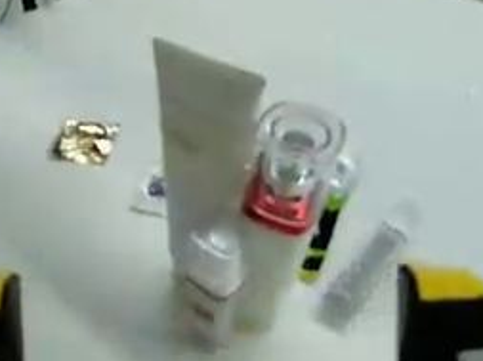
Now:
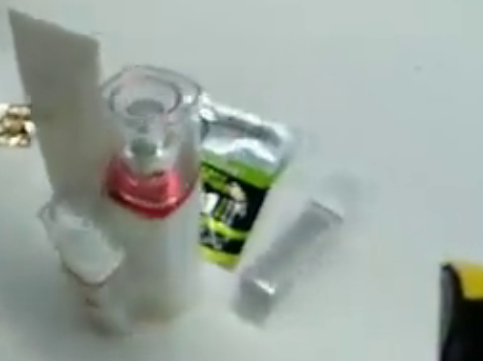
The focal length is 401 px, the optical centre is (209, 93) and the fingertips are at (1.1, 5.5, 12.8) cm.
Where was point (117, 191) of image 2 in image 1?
[258, 213]
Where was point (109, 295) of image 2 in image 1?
[226, 308]
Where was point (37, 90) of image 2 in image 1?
[178, 116]
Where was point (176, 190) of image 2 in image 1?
[310, 213]
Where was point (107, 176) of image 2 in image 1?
[248, 199]
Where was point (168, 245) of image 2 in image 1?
[291, 262]
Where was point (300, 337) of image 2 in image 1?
[378, 344]
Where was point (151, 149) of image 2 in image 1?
[296, 176]
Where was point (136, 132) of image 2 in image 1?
[289, 160]
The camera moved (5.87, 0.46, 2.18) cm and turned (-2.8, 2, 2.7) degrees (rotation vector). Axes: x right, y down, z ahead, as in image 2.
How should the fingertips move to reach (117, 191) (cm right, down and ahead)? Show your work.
Match in image 1: (258, 213)
Lens distortion: small
Corrected for the turn = (258, 213) rotated by (2.8, -2, -2.7) degrees = (248, 189)
Disparity in x = 248 - 117 = 131 px
Pixels from centre = 248 - 209 = 39 px
Depth = (focal length * move right - pixels from centre * move ahead) / disparity = (401 * 5.87 - 39 * 2.18) / 131 = (2353.87 - 85.02) / 131 = 2268.85 / 131 = 17.3 cm
Right of the camera ~ -4.1 cm
Down from the camera ~ 4.4 cm
Offset = (right, down, depth) - fingertips = (-4.1, 4.4, 17.3) - (1.1, 5.5, 12.8) = (-5.2, -1.1, 4.5) cm
Between the fingers? no
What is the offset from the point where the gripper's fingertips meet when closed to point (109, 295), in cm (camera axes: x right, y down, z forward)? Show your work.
Match in image 1: (226, 308)
Lens distortion: too large to triangulate
Depth by eye ~ 17.7 cm
Right of the camera ~ -4.9 cm
Down from the camera ~ 10.0 cm
Offset = (right, down, depth) - fingertips = (-4.9, 10.0, 17.7) - (1.1, 5.5, 12.8) = (-6.0, 4.5, 4.9) cm
Between the fingers? no
